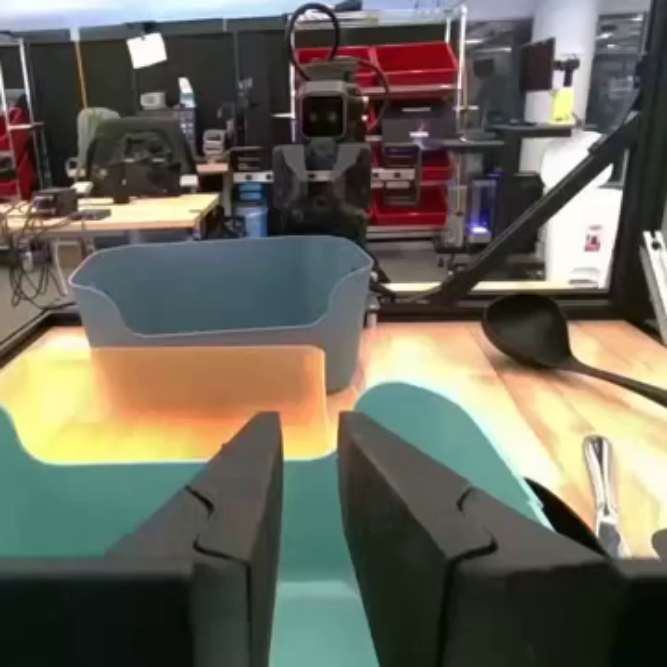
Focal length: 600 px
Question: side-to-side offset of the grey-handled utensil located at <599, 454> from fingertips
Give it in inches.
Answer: right by 9.7

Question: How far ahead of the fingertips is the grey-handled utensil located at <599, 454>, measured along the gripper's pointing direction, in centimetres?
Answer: 29.7

